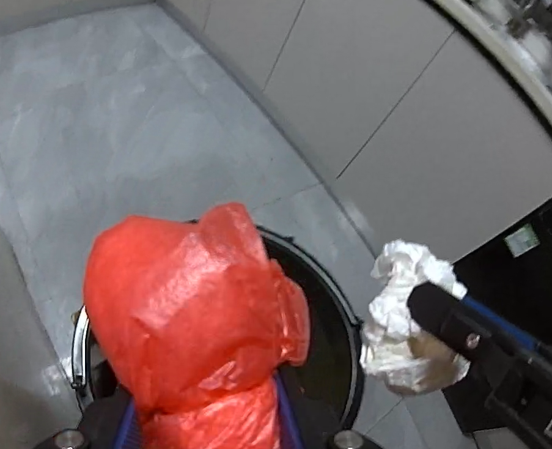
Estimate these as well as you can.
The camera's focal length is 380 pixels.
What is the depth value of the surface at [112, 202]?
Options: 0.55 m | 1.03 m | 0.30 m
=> 1.03 m
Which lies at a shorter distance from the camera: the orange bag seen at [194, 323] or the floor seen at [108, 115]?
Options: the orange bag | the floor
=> the orange bag
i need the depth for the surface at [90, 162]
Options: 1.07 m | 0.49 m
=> 1.07 m
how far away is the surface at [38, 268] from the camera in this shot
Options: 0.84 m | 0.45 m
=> 0.84 m
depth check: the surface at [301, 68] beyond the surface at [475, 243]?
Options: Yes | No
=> Yes
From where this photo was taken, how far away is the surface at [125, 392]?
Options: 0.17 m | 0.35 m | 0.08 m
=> 0.08 m
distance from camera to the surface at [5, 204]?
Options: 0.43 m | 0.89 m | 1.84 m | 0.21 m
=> 0.89 m
